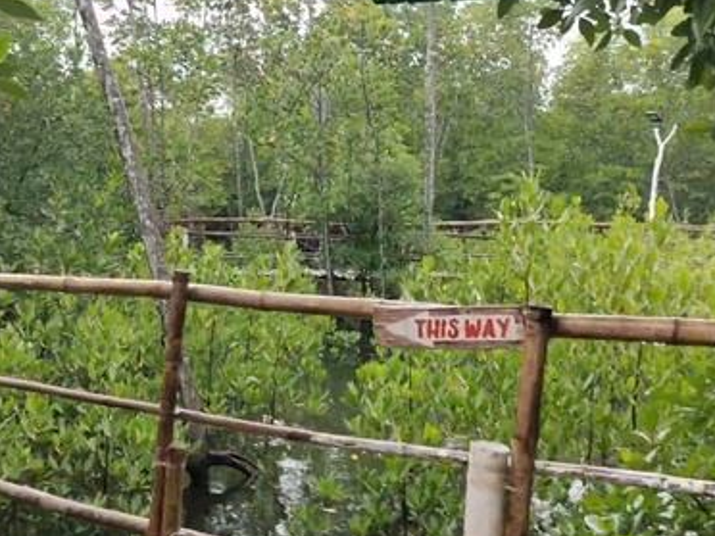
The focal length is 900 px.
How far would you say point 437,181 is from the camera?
2206 cm

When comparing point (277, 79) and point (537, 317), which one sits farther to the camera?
point (277, 79)

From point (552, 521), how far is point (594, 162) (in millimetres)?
18093

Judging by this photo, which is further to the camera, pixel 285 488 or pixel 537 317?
pixel 285 488

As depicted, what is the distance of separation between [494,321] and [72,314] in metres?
5.32

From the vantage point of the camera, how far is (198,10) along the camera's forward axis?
1188 centimetres

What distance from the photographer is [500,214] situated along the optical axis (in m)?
5.42

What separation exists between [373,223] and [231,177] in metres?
10.7

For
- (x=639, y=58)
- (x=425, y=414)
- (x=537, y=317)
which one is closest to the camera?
(x=537, y=317)

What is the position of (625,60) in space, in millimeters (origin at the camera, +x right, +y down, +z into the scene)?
(6566, -5089, 22588)

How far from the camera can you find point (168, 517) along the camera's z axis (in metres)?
2.20

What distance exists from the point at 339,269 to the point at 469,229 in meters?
5.35

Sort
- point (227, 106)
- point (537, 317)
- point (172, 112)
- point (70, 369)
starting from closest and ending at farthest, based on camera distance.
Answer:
1. point (537, 317)
2. point (70, 369)
3. point (172, 112)
4. point (227, 106)

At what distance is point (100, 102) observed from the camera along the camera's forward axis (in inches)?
382

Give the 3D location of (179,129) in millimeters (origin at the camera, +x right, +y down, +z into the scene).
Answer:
(-2729, -2121, 13777)

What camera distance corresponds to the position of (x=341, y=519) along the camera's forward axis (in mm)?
5481

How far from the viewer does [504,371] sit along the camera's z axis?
15.9 feet

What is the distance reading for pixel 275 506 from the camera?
5.93 meters

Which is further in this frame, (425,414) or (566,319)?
(425,414)

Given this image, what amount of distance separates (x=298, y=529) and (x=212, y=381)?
62.2 inches

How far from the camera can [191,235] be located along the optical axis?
1304 cm

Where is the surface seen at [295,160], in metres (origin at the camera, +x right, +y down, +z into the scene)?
(-0.83, -1.43, 11.97)

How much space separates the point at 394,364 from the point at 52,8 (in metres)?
9.11
